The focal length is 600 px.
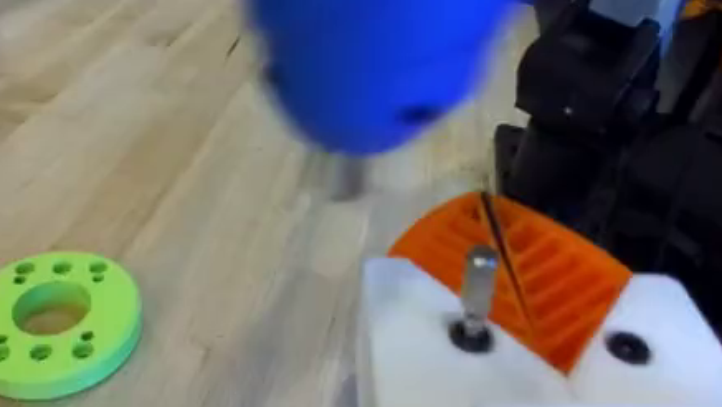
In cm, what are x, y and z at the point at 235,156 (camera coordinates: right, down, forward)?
(-10.1, -3.8, 47.9)

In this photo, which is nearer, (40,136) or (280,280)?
(280,280)

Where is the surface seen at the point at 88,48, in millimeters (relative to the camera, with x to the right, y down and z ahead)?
(-265, -150, 573)

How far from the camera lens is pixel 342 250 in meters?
0.414

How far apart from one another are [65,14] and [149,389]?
1.575ft

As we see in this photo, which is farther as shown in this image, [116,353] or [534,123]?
[534,123]

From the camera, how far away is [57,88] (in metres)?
0.511

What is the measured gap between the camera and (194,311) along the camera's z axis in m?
0.351

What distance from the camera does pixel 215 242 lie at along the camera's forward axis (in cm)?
40.0

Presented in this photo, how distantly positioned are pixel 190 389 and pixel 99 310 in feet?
0.212

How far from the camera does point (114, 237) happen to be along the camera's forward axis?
1.267 ft

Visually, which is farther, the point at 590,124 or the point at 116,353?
the point at 590,124

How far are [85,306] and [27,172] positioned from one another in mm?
144

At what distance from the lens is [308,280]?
388 millimetres

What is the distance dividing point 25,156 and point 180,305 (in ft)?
0.615

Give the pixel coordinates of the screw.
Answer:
(476, 293)

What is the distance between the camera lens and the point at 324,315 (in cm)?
36.8

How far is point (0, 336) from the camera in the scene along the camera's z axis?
11.64 inches
